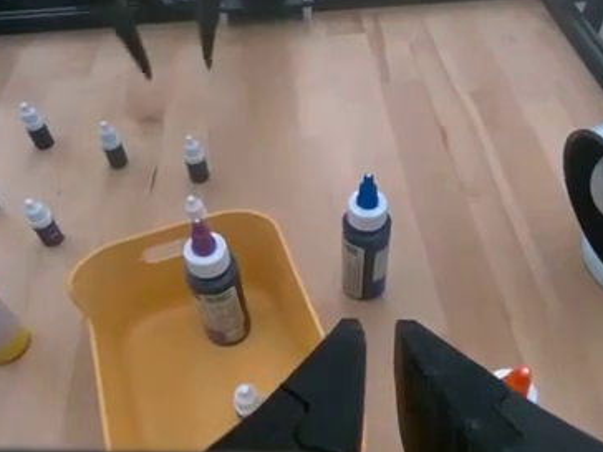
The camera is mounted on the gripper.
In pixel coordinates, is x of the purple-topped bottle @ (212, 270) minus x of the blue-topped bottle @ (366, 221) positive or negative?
Negative

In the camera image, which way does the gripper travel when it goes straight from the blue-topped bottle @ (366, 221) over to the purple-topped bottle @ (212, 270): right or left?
Left

